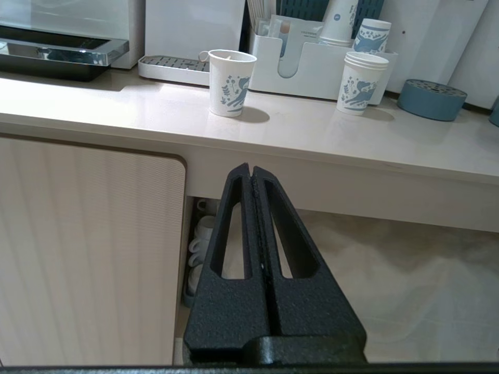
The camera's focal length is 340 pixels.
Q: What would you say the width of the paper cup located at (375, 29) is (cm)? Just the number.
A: 5.5
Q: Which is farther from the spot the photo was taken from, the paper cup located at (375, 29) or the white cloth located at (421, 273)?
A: white cloth
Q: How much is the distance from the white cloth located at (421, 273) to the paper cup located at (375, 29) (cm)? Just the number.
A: 52.3
